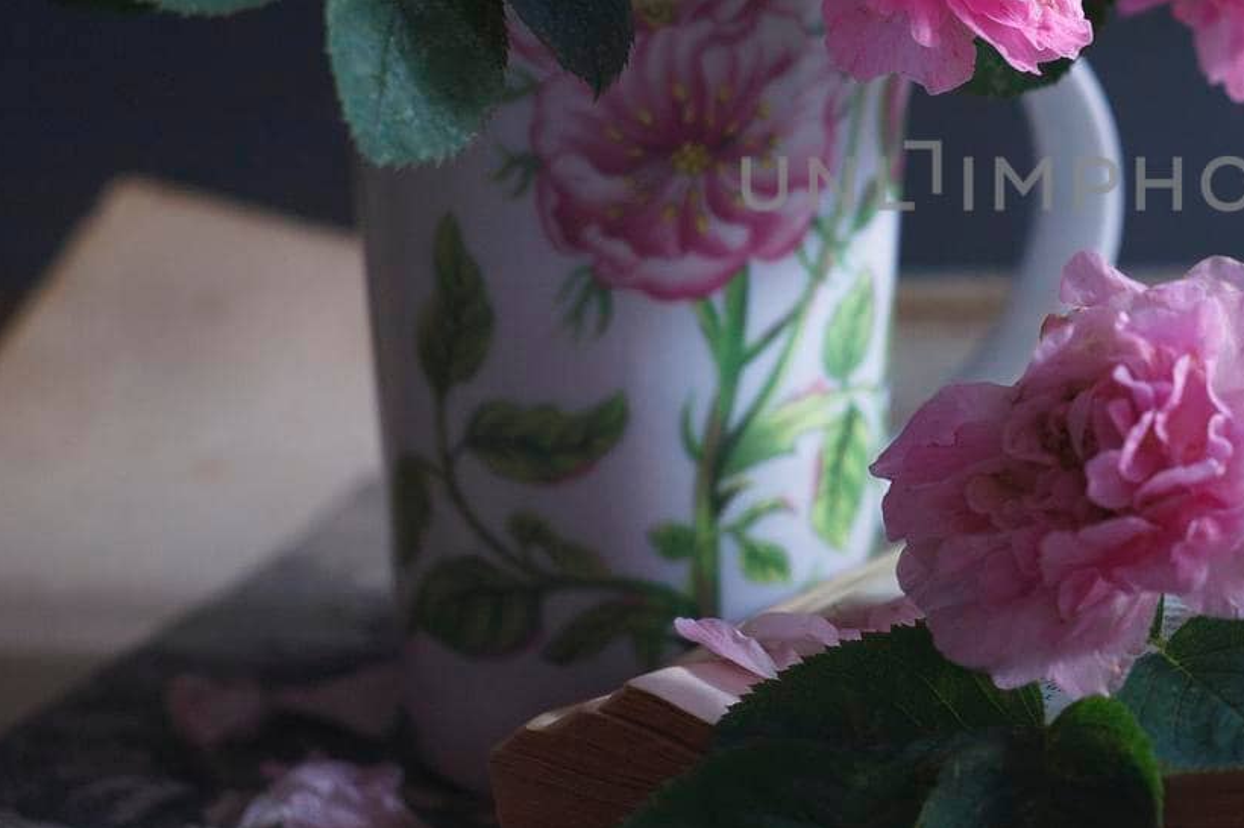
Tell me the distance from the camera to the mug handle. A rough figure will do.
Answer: about 48 centimetres
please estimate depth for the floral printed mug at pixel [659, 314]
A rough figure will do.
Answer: about 44 centimetres
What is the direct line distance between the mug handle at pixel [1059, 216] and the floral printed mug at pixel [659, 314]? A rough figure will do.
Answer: about 7 centimetres
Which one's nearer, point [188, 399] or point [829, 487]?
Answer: point [829, 487]
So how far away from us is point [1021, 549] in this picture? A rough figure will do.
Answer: about 36 centimetres
